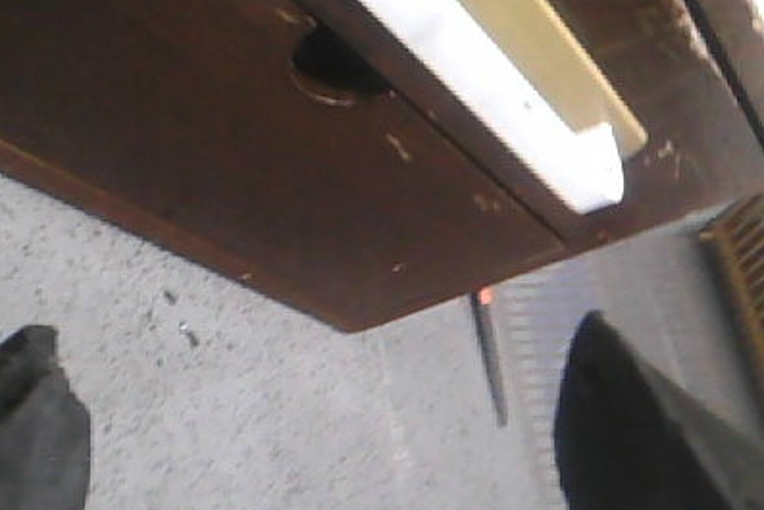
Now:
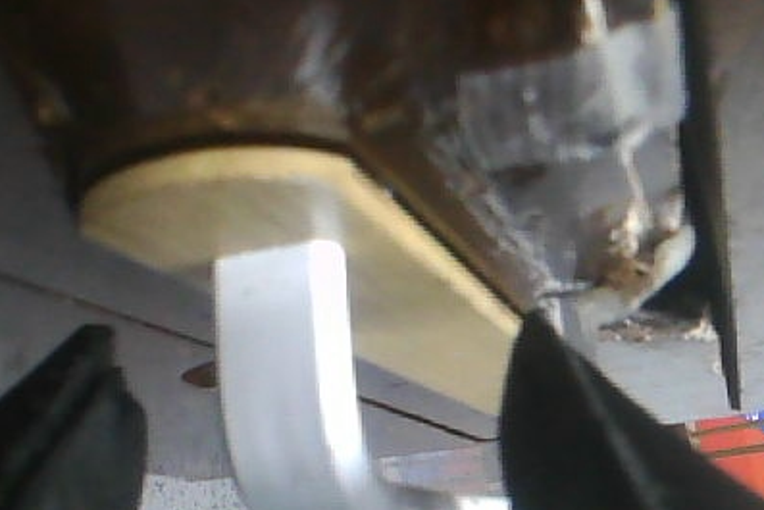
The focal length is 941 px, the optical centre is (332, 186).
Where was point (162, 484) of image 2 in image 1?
[314, 320]
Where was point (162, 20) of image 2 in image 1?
out of view
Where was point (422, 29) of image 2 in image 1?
out of view
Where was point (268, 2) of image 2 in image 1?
out of view
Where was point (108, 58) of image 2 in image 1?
out of view
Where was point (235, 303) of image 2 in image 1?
out of view
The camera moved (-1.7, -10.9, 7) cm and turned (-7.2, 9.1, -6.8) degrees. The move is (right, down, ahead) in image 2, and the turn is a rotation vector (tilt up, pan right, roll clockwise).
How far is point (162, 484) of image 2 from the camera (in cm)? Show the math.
Same point in image 1: (314, 320)
Lens distortion: small
Without the rotation = (314, 320) rotated by (7.2, -9.1, 6.8) degrees = (155, 190)
Disparity in y = 190 - 484 = -294 px
Pixels from centre = 190 - 186 = 4 px
Depth = (focal length * move down - pixels from centre * move ahead) / disparity = (941 * (-10.9) - 4 * 7) / (-294) = (-10256.9 - 28) / (-294) = -10284.9 / (-294) = 35.0 cm
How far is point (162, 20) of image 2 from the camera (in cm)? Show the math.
Same point in image 1: out of view, so can't triangulate
Estimated depth: about 7.3 cm
